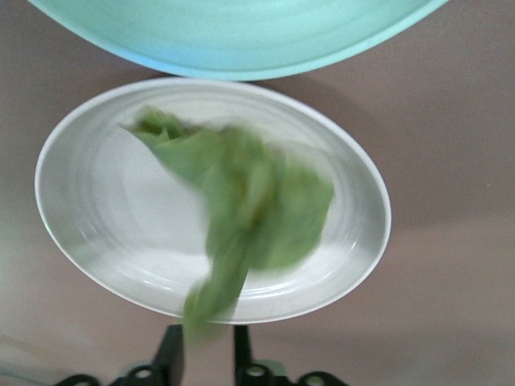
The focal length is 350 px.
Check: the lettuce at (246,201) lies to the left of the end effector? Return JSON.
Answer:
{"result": false}
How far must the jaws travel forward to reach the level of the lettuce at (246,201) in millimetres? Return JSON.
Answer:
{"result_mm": 19}
